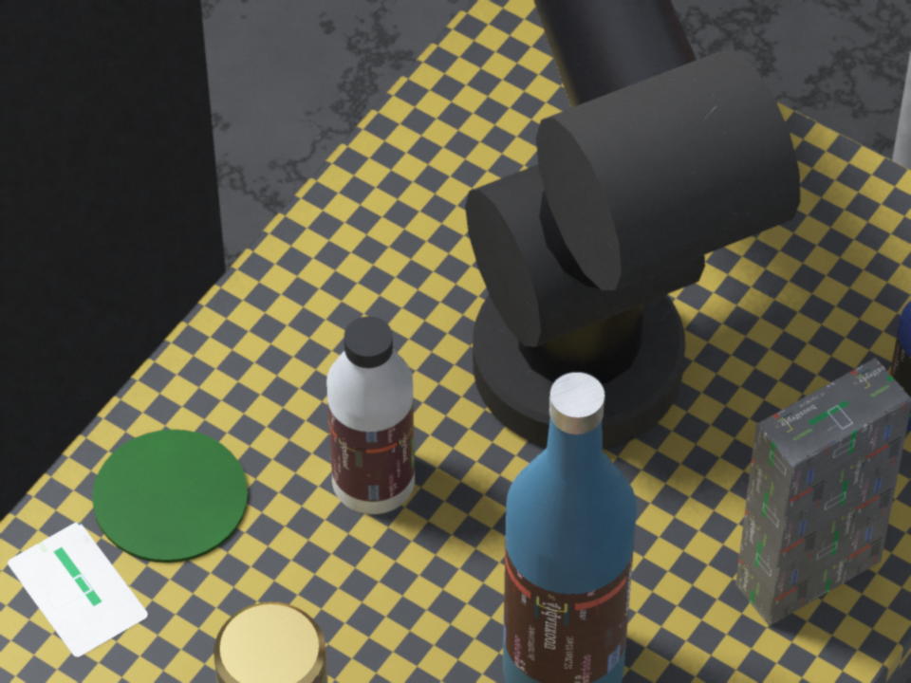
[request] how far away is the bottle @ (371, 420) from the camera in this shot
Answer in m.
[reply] About 2.12 m
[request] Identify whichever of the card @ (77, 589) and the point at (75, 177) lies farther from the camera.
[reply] The point at (75, 177)
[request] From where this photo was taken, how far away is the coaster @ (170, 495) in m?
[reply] About 2.21 m
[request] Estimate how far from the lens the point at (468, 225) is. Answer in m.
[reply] About 2.18 m
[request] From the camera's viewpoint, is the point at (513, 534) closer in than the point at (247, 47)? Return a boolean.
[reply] True
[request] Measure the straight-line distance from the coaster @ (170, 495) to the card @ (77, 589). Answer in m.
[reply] About 0.09 m
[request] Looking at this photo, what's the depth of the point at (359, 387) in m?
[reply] About 2.10 m
